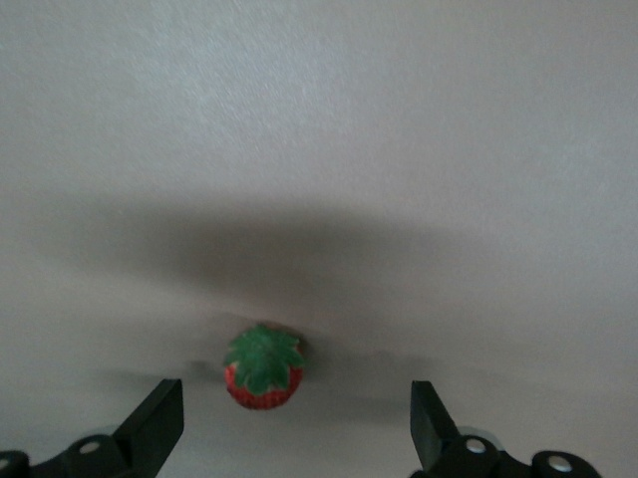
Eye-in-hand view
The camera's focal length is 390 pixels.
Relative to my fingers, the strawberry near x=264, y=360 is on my left.
